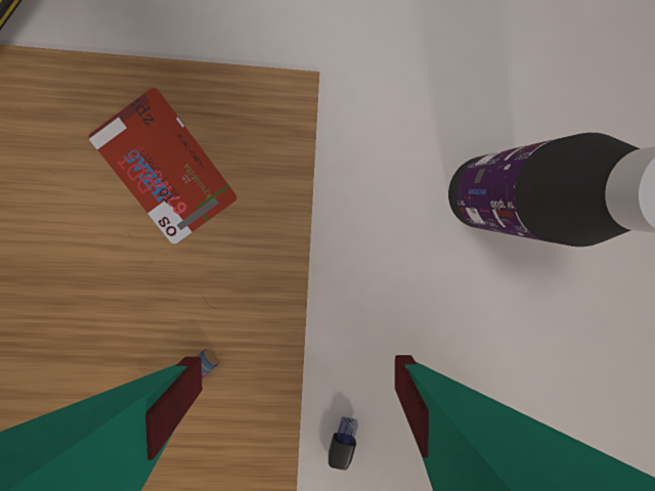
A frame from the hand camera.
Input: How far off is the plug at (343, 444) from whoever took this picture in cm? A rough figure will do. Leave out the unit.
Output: 25
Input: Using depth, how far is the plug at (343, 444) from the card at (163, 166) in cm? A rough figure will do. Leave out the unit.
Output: 23
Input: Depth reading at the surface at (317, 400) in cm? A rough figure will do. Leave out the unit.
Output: 26
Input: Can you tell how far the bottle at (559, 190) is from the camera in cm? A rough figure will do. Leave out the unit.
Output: 14
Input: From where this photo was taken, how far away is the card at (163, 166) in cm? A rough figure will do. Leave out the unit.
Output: 23
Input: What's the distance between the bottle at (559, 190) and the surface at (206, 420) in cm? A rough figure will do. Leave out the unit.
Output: 26
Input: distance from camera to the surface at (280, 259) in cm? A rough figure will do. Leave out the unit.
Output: 24
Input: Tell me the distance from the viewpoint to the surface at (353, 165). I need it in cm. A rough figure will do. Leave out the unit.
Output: 24
